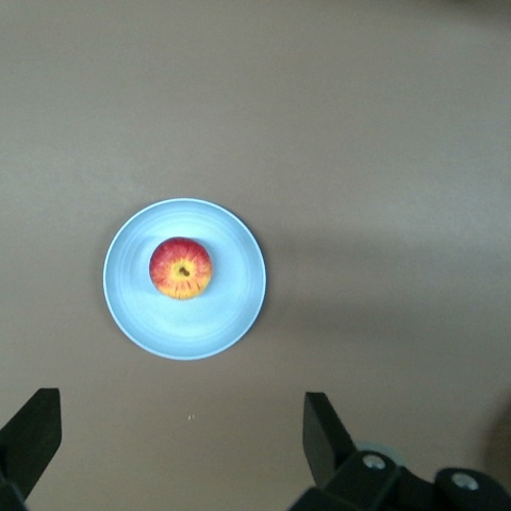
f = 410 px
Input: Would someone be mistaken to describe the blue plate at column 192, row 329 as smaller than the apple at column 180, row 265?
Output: yes
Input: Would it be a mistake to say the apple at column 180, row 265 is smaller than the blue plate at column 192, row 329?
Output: no
